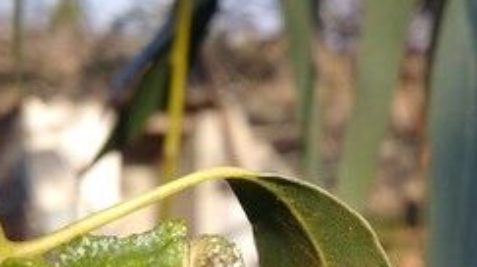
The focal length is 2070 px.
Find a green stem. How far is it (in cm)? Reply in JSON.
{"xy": [122, 211], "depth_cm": 22.3}
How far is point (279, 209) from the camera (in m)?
0.243
